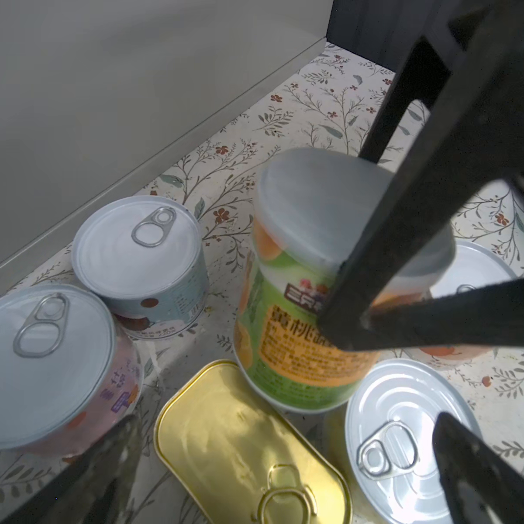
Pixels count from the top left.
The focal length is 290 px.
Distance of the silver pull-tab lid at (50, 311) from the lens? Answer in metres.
around 0.156 m
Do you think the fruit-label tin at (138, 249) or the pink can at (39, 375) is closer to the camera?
the pink can
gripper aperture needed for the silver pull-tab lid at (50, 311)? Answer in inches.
around 0.9 in
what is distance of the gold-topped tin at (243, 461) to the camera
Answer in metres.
around 0.144 m
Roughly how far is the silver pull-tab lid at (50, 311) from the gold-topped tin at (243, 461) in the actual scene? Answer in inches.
around 4.9 in
